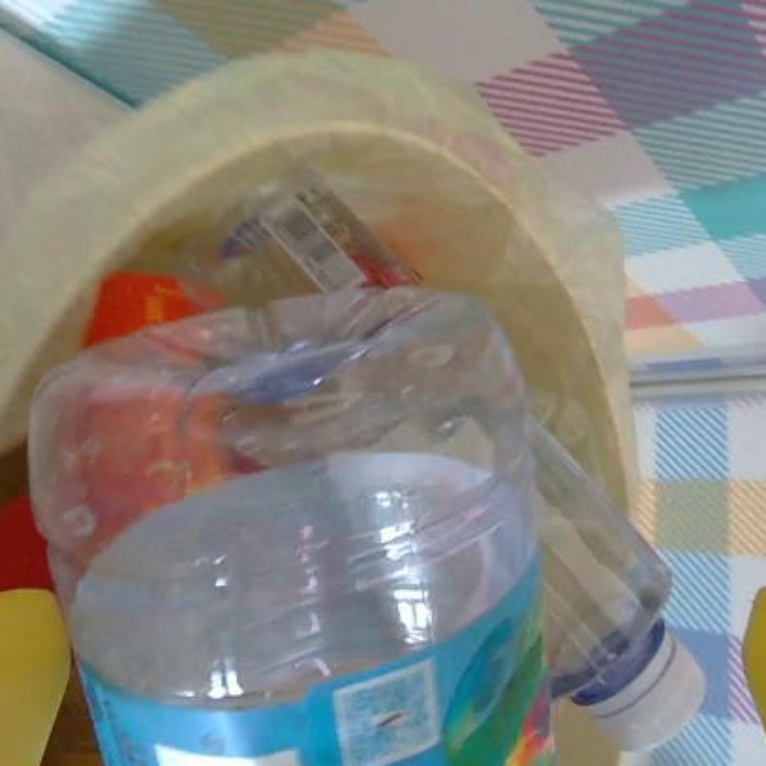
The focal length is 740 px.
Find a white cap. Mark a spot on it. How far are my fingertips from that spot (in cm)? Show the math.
Where the fingertips would meet: at (404, 626), depth: about 9.3 cm
White cap: at (644, 710), depth: about 18.6 cm
Ahead = object depth - fingertip depth = 18.6 - 9.3 = 9.3 cm
Right of the fingertips: about 6.2 cm
Down from the fingertips: about 5.7 cm
Straight-line distance = sqrt(ahead^2 + right^2 + down^2) = sqrt(9.3^2 + 6.2^2 + 5.7^2) = 12.5 cm
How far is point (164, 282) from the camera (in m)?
0.219
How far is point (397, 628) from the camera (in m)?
0.098
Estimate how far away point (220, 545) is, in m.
0.098
